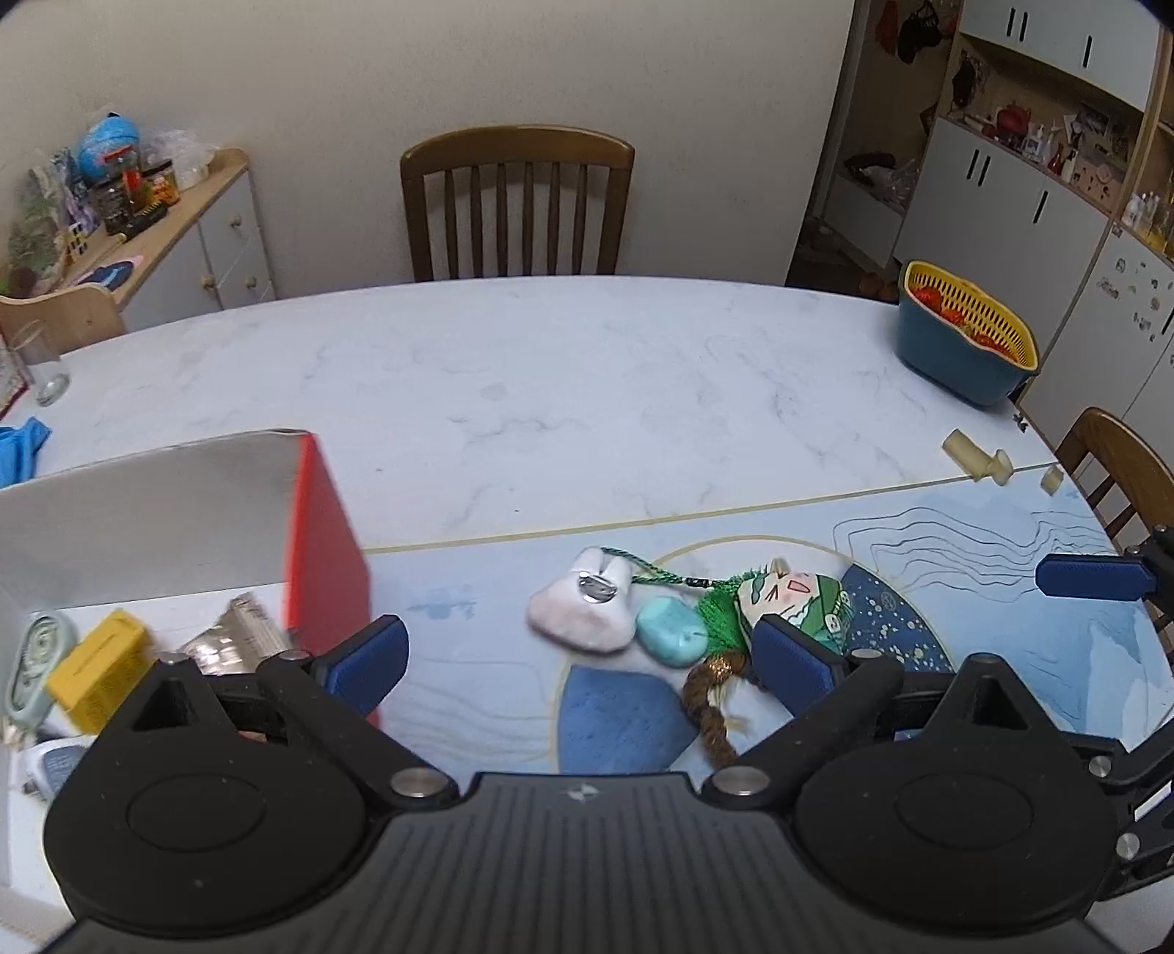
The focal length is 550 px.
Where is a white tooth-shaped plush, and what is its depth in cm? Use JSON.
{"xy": [584, 613], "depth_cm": 26.0}
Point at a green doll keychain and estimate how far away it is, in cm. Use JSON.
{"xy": [789, 595], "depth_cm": 25.6}
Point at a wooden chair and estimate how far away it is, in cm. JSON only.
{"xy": [519, 144], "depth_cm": 89.5}
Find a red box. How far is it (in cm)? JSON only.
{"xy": [327, 544], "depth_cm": 21.0}
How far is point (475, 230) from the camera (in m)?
1.019
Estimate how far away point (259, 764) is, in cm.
5.6
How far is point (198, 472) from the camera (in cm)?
20.9
